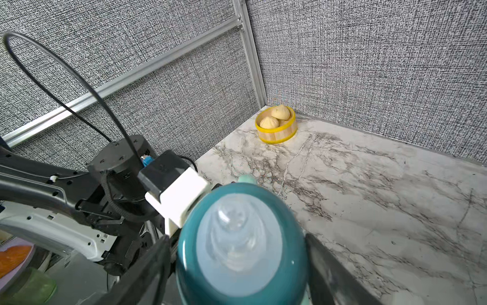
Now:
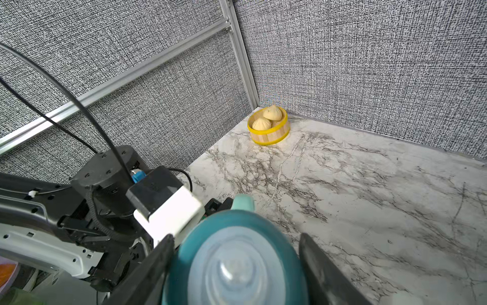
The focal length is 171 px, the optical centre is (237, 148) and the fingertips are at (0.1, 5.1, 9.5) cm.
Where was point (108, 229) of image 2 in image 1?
[122, 210]
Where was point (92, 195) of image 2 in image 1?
[106, 179]
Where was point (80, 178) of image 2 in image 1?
[96, 164]
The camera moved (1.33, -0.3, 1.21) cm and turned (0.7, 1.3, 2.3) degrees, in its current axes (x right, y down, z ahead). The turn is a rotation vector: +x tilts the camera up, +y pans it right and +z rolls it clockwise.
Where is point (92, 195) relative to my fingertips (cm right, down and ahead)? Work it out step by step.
Match in image 1: (106, 179)
Lens distortion: small
Corrected for the turn = (106, 179) rotated by (-0.7, -1.3, -2.3) degrees = (101, 187)
Parallax in x = 101 − 92 = 9 px, too small to triangulate
Depth by eye ≈ 18.2 cm
Right of the camera ≈ -15.5 cm
Down from the camera ≈ 4.8 cm
Offset = (right, down, depth) − fingertips = (-15.5, 4.8, 18.2) − (0.1, 5.1, 9.5) = (-15.6, -0.3, 8.7) cm
Between the fingers? no
